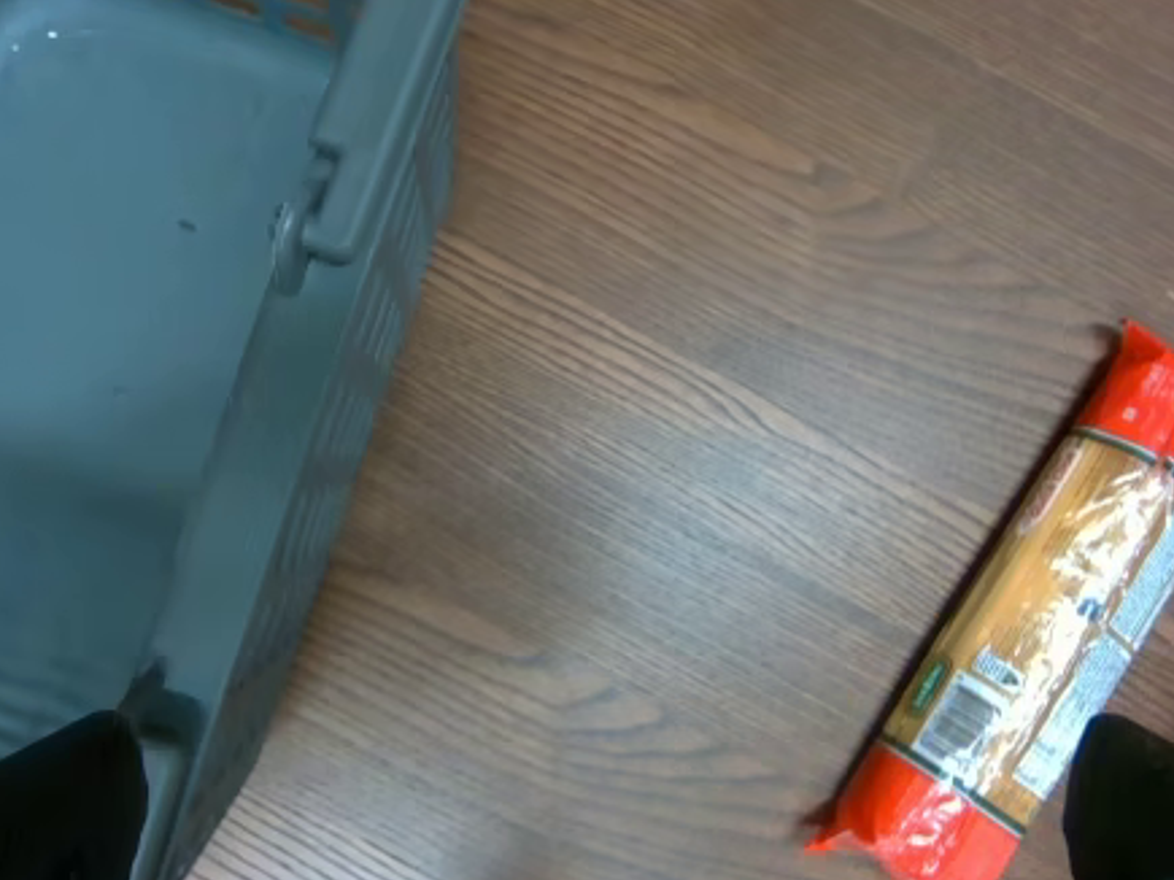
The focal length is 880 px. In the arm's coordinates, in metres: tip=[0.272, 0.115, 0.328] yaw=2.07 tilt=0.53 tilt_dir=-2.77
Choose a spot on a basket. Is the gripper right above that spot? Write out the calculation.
Basket: pixel (87, 171)
Spot straight below the gripper: (536, 568)
Offset right in the image: about -0.216 m
Offset up in the image: about 0.186 m
Image right, in the arm's axes = (cos(yaw), sin(yaw)) = (cos(2.07), sin(2.07)) = (-0.479, 0.878)
Image up, in the arm's axes = (-sin(yaw), cos(yaw)) = (-0.878, -0.479)
Move = offset right * image right + offset up * image up = -0.216 * (-0.479, 0.878) + 0.186 * (-0.878, -0.479) = (-0.060, -0.279) m
New position = tip + move = (0.272, 0.115) + (-0.060, -0.279) = (0.212, -0.164) m
Distance to move = sqrt((-0.060)^2 + (-0.279)^2) = 0.285 m
Lined up (within 0.02 m)? 0.285 >= 0.02, so no
